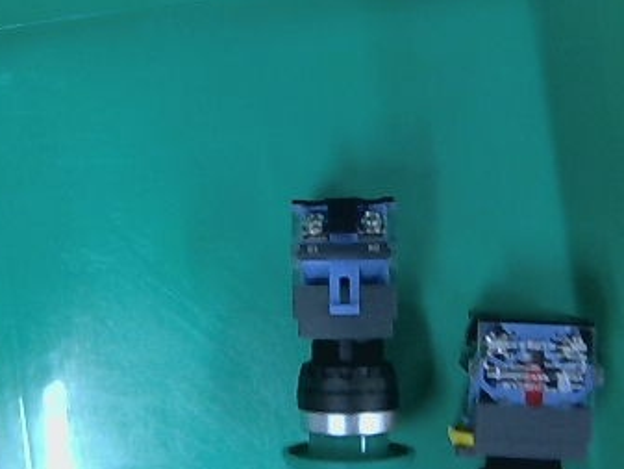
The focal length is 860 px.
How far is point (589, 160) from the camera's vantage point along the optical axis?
265 millimetres

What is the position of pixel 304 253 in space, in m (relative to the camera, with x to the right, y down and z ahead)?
(-0.002, 0.005, 0.237)

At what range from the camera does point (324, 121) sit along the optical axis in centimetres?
27.1

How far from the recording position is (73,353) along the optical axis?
0.28m

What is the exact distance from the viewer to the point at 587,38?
10.38 inches

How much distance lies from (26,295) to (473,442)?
14.7 centimetres

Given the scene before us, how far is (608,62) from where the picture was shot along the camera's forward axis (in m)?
0.26

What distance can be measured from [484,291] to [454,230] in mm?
21

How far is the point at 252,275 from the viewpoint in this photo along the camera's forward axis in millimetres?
274

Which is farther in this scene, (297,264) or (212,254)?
(212,254)

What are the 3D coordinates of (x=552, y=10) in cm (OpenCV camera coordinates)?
(7.4, -6.9, 26.4)

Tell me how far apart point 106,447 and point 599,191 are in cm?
17.5

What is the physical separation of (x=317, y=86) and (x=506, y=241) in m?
0.08

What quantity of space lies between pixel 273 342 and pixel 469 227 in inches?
2.81

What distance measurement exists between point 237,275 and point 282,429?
5.1 cm

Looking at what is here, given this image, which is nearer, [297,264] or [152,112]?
[297,264]

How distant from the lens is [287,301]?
27.3 centimetres

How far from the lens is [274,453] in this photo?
0.28 meters

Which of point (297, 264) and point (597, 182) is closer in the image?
point (297, 264)

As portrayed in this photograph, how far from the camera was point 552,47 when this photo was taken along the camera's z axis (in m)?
0.26

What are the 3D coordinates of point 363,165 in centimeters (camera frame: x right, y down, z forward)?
(1.6, -2.2, 27.0)
